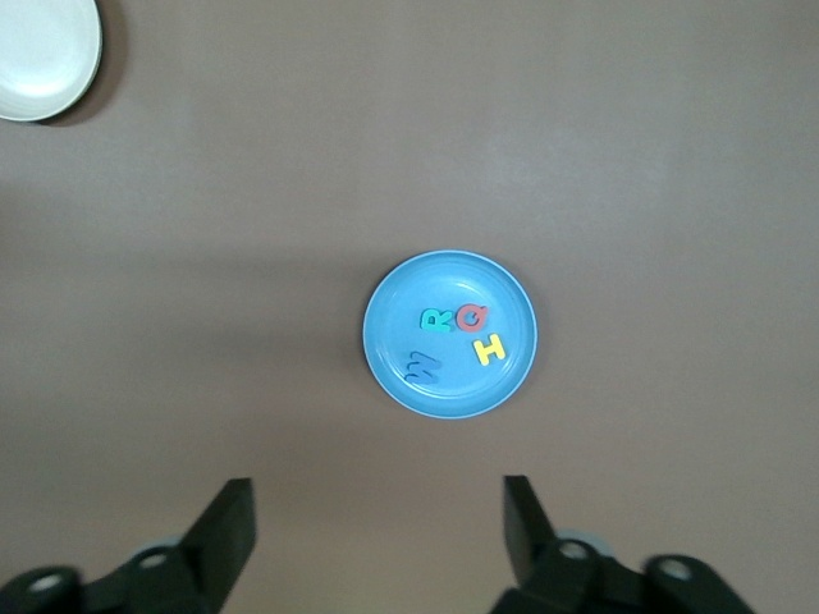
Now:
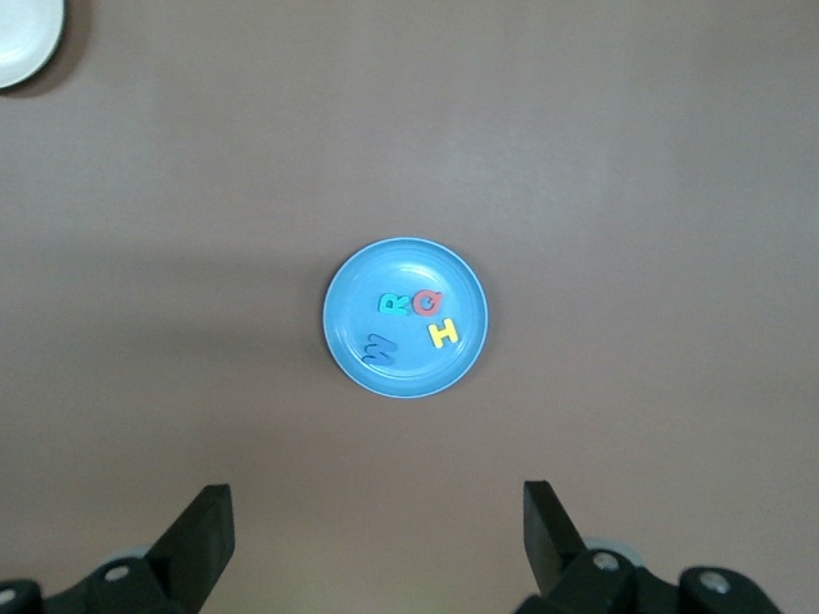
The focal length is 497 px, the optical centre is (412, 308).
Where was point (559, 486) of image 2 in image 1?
[619, 511]
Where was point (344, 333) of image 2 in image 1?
[385, 351]
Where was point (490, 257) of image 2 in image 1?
[538, 268]
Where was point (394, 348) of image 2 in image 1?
[438, 366]
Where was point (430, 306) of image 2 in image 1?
[475, 321]
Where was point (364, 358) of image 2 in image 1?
[406, 377]
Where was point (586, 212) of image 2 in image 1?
[644, 216]
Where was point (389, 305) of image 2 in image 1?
[431, 321]
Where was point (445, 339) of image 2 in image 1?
[492, 356]
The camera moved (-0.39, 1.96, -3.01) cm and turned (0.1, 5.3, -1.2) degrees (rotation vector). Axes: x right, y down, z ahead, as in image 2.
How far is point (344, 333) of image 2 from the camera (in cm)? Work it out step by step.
In image 1: (385, 351)
Lens distortion: small
With the camera's turn undone = (385, 351) rotated by (-0.1, -5.3, 1.2) degrees = (338, 351)
Shift in y = 351 − 333 = 18 px
Pixels from centre = 351 − 308 = 43 px
Depth = (focal length × move down − pixels from centre × move ahead) / shift = (497 × 1.96 − 43 × (-3.01)) / 18 = (974.12 − (-129.43)) / 18 = 1103.55 / 18 = 61.3 cm
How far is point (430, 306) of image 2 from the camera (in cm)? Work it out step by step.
In image 1: (475, 321)
Lens distortion: small
With the camera's turn undone = (475, 321) rotated by (-0.1, -5.3, 1.2) degrees = (428, 323)
Shift in y = 323 − 306 = 17 px
Pixels from centre = 323 − 308 = 15 px
Depth = (focal length × move down − pixels from centre × move ahead) / shift = (497 × 1.96 − 15 × (-3.01)) / 17 = (974.12 − (-45.15)) / 17 = 1019.27 / 17 = 60.0 cm
